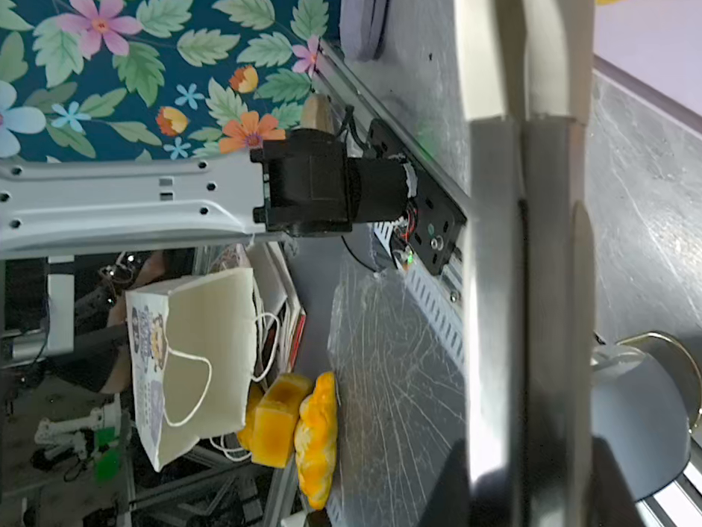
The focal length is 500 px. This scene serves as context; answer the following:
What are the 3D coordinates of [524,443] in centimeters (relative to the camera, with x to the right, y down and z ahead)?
(2.6, 2.5, 7.6)

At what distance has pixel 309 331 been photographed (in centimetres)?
83.3

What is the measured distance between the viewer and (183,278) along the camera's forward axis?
0.913m

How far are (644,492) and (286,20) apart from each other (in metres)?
0.695

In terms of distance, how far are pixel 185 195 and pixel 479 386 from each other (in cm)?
40.8

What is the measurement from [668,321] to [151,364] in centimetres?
74.5

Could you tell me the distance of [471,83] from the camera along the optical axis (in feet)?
0.231

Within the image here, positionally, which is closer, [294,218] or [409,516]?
[294,218]

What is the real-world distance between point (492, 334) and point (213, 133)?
779 millimetres

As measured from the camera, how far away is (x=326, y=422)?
73.6 centimetres

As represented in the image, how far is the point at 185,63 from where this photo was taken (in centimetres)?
73.3

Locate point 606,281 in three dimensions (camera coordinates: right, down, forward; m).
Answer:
(0.172, 0.015, 0.318)

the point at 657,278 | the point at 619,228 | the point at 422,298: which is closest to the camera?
the point at 657,278

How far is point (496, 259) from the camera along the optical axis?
0.240 ft

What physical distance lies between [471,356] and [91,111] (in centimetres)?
75.9

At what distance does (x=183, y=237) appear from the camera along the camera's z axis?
46.0cm

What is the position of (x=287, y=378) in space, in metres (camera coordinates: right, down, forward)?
(-0.074, 0.147, 0.818)

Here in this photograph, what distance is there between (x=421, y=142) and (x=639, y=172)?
0.275m

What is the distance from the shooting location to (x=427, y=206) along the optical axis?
1.656 feet

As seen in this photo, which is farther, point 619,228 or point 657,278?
point 619,228

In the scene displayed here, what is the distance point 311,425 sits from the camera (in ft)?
2.451

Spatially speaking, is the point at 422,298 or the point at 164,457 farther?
the point at 164,457

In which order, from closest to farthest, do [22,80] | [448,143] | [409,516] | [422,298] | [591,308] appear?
[591,308], [448,143], [422,298], [409,516], [22,80]
